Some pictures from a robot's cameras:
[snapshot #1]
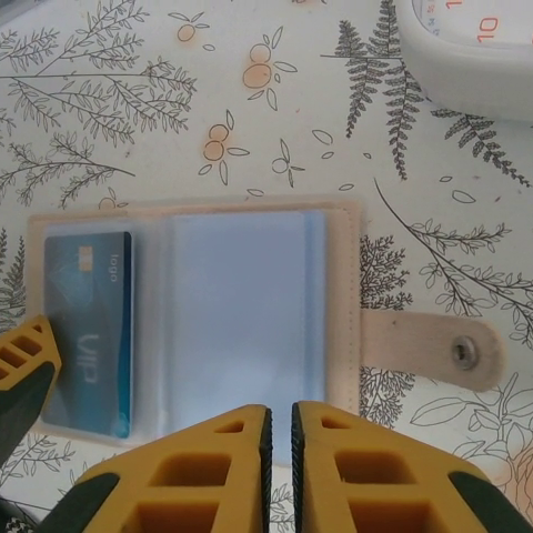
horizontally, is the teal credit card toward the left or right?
Left.

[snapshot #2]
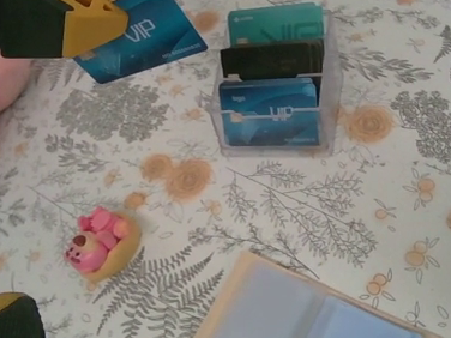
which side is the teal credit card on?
Right.

